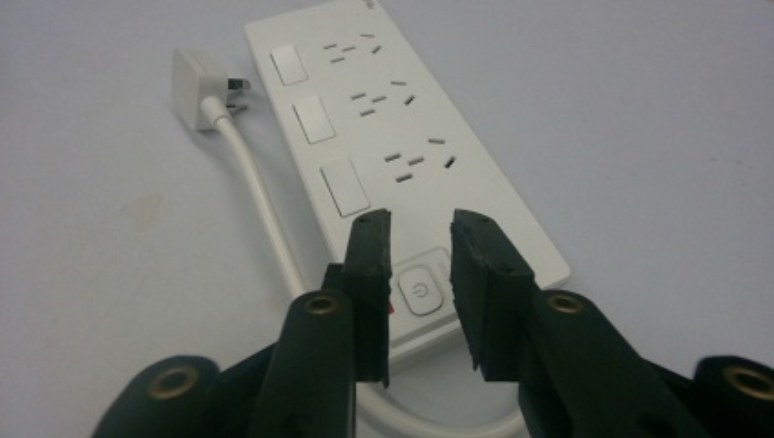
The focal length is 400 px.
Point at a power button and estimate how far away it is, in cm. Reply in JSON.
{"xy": [420, 291], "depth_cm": 14.9}
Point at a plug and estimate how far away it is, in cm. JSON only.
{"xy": [203, 81], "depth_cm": 19.6}
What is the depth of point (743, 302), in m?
0.18
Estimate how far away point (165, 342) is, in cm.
16.6
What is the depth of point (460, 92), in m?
0.24
